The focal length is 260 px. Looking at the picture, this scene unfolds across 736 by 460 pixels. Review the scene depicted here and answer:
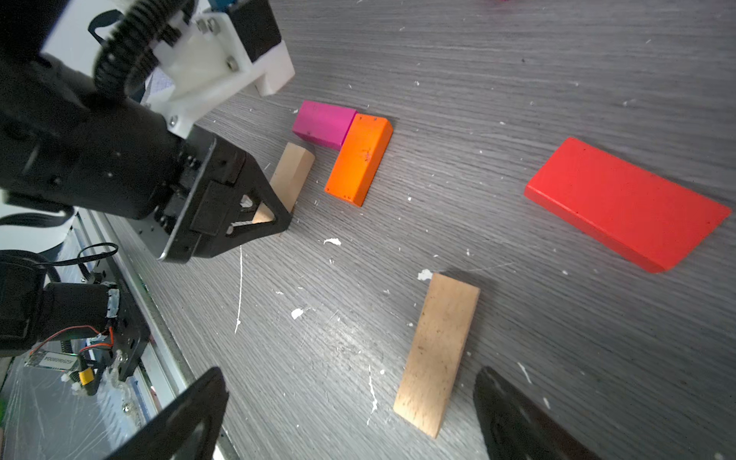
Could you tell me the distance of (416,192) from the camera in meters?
0.17

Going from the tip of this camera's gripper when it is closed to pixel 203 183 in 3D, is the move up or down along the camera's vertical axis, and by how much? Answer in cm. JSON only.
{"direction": "up", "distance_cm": 7.3}

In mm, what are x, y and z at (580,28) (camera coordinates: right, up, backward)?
(127, 107, -145)

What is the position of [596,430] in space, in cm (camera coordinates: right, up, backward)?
(10.5, -8.0, -11.1)

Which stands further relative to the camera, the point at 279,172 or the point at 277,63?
the point at 279,172

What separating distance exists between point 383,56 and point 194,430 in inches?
9.52

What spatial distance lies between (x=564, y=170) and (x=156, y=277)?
16.15 inches

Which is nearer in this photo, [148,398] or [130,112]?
[130,112]

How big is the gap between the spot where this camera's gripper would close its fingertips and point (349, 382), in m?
0.09

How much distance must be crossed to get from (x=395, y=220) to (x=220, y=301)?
19.0 cm

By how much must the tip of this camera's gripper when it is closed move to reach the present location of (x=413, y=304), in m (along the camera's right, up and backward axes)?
(0.036, 0.008, -0.065)

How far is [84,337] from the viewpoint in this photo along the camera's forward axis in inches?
12.43

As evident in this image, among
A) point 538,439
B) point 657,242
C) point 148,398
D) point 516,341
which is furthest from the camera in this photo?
point 148,398

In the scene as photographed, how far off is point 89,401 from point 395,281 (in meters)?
0.45

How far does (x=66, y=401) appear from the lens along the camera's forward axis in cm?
37.0

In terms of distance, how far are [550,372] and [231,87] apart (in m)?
0.22

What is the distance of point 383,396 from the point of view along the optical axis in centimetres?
15.8

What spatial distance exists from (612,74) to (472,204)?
9.0cm

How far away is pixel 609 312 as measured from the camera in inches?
4.59

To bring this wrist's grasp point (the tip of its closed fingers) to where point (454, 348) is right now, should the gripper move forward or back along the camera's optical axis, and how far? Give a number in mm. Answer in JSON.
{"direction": "forward", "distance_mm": 36}

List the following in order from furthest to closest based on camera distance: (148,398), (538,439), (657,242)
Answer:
(148,398)
(657,242)
(538,439)

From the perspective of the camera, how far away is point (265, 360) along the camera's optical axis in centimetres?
21.0

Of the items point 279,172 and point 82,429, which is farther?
point 82,429

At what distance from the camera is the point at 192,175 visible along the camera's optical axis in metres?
0.14

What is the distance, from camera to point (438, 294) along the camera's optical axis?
14.0 centimetres

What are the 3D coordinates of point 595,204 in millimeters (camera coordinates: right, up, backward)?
(109, 11, -116)

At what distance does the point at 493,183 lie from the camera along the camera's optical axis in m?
0.15
